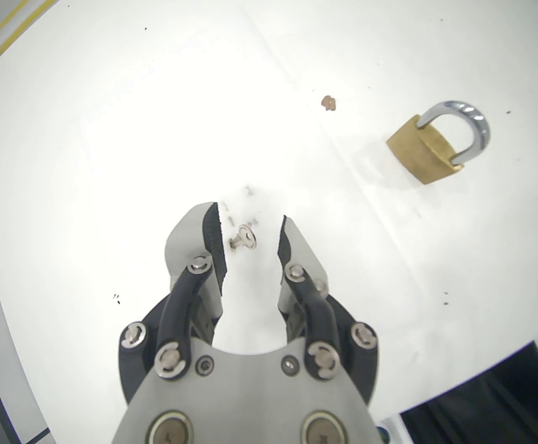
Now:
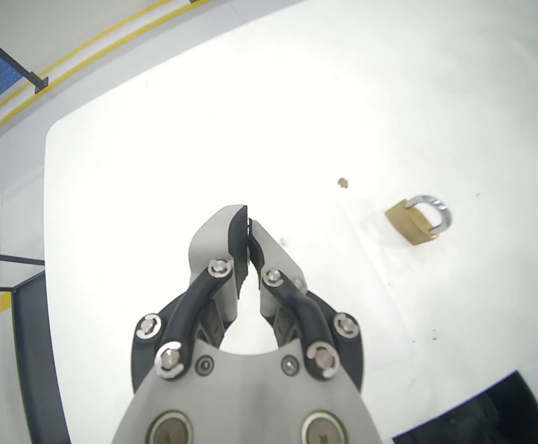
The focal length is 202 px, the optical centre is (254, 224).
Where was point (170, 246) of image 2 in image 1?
[111, 212]
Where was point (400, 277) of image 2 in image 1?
[405, 227]
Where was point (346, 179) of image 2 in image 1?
[334, 97]
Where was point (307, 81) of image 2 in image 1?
out of view
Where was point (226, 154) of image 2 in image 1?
[168, 78]
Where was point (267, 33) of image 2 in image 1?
out of view
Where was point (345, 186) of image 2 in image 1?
[332, 107]
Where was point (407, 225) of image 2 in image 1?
[419, 154]
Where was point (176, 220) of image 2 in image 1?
[114, 178]
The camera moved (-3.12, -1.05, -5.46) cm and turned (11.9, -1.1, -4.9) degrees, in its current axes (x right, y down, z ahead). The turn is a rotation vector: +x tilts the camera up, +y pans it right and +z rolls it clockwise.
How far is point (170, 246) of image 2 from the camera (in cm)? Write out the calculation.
Match in image 1: (111, 212)
Lens distortion: small
Without the rotation = (111, 212) rotated by (-11.9, 1.1, 4.9) degrees = (116, 242)
Shift in x = 116 - 170 = -54 px
Pixels from centre = 116 - 254 = -138 px
Depth = (focal length × move right - pixels from centre × move ahead) / shift = (202 × (-3.12) - (-138) × (-5.46)) / (-54) = (-630.24 - 753.48) / (-54) = -1383.72 / (-54) = 25.6 cm
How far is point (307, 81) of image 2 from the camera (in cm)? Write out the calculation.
Match in image 1: out of view, so can't triangulate
Depth by eye ≈ 27.8 cm
